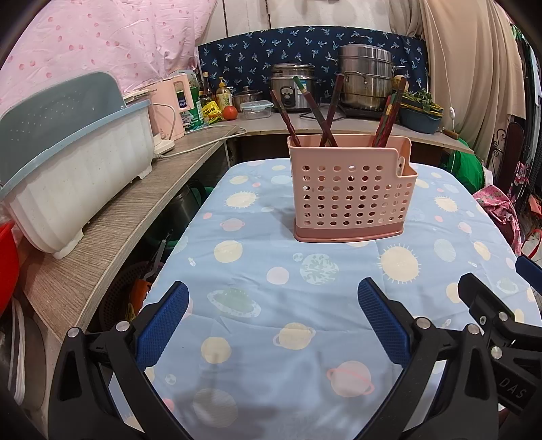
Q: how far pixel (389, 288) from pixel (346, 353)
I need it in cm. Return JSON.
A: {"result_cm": 10.2}
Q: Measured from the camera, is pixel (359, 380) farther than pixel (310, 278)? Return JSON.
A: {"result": false}
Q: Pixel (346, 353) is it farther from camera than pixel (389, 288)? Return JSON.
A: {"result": false}
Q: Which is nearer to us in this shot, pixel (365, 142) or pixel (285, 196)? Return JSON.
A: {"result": "pixel (365, 142)"}
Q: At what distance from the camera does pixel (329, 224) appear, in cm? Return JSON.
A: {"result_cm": 29.0}
